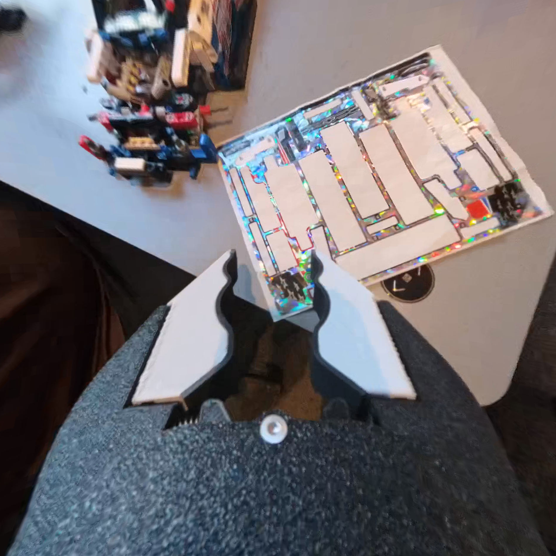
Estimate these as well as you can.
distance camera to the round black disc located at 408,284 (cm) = 16.5
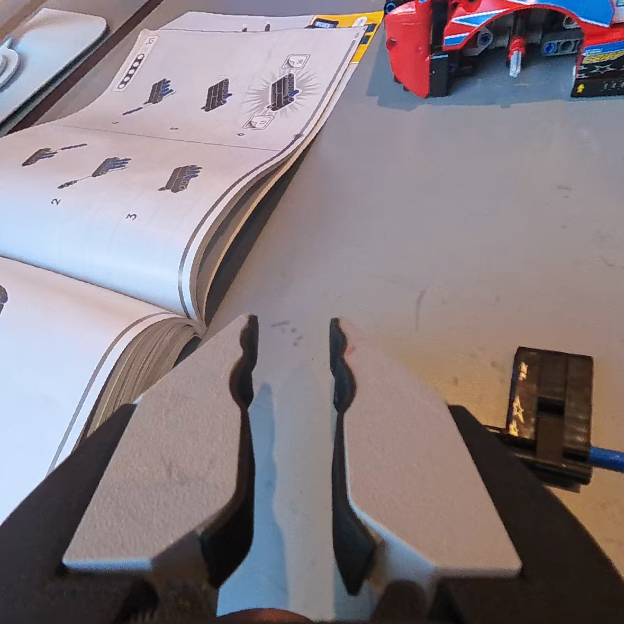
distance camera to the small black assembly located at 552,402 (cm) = 15.0
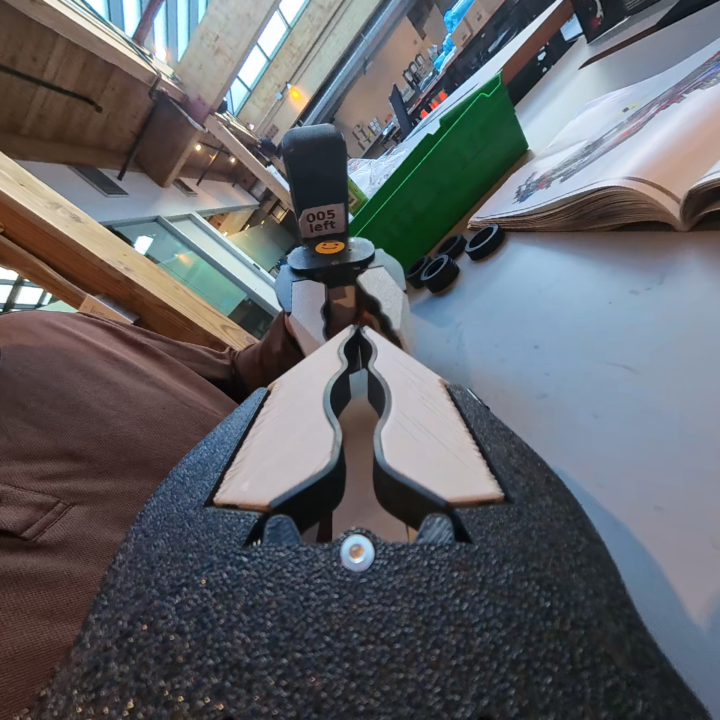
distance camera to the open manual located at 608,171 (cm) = 20.7
